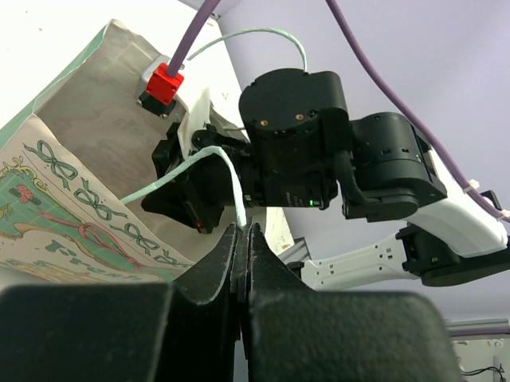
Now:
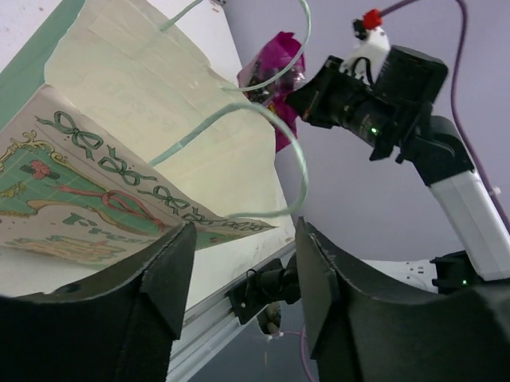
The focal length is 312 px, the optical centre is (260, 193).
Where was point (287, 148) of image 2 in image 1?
hidden
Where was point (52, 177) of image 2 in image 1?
[35, 203]
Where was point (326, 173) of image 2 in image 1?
hidden
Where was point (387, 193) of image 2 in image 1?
hidden
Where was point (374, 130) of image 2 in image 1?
moved
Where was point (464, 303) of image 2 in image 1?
on the gripper
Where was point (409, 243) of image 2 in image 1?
hidden
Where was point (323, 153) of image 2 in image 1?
hidden
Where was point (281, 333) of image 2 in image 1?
hidden
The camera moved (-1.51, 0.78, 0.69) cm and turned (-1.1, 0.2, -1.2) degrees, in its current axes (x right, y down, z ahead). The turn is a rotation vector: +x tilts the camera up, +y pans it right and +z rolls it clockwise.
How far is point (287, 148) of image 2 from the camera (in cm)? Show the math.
Match in image 1: hidden, so can't triangulate
Depth ~ 91.2 cm
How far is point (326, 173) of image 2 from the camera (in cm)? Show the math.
Match in image 1: hidden, so can't triangulate
Depth ~ 86.6 cm
